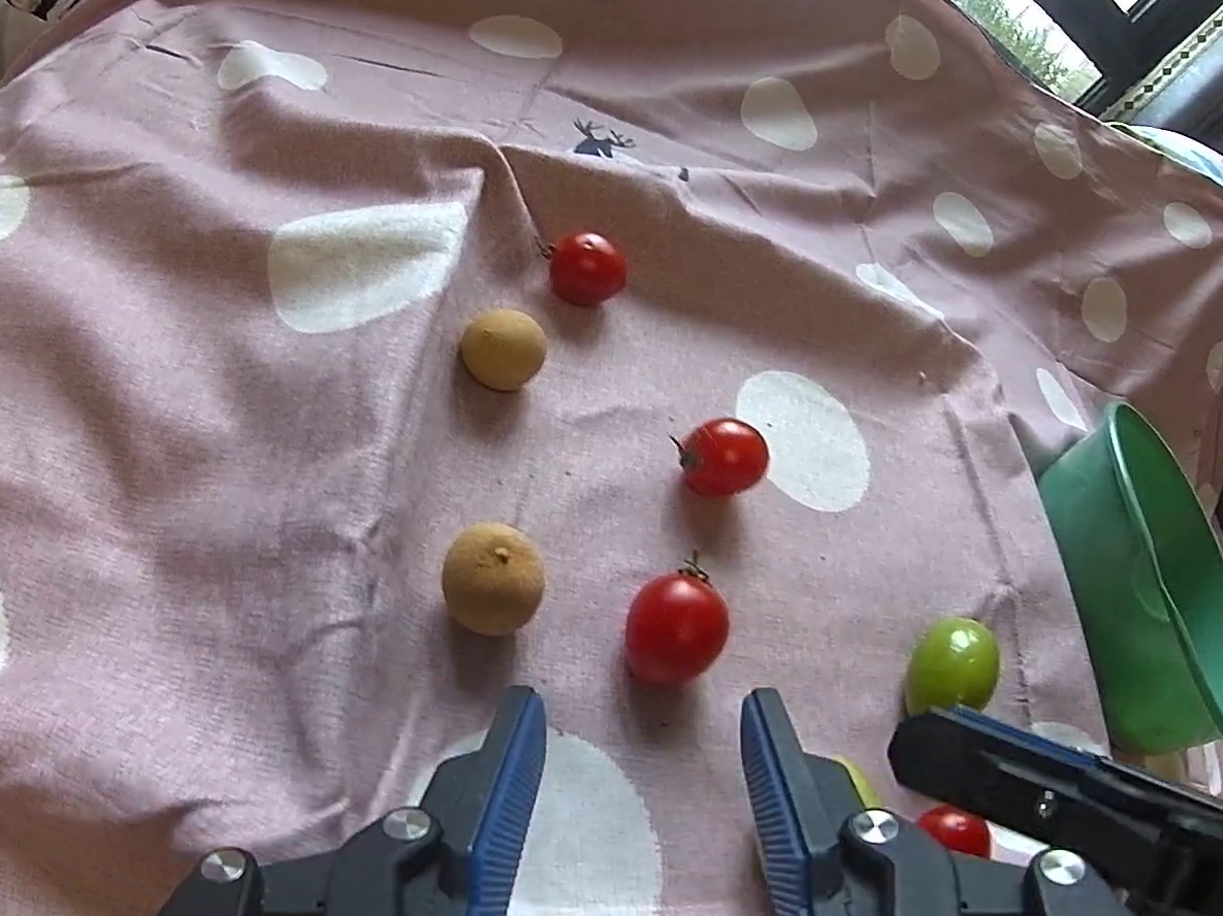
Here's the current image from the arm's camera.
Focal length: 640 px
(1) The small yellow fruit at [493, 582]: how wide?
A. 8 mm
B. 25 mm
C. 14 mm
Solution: B.
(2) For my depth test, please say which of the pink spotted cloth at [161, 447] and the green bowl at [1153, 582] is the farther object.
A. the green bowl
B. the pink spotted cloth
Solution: A.
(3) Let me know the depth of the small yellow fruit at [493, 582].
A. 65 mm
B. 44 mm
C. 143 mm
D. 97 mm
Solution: C.
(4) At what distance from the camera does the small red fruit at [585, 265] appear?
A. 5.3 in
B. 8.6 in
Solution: B.
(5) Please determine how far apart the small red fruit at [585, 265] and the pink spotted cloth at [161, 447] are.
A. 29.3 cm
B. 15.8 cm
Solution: B.
